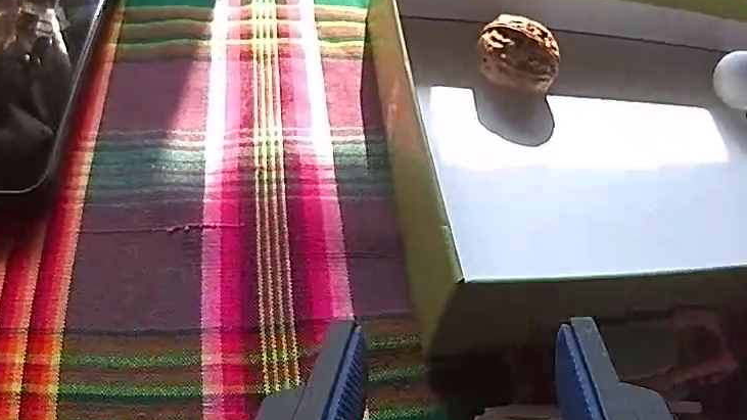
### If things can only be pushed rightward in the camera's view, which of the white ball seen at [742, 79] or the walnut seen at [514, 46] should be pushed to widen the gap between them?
The white ball.

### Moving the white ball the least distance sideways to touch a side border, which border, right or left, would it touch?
Right.

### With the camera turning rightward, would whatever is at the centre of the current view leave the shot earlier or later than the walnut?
Earlier.

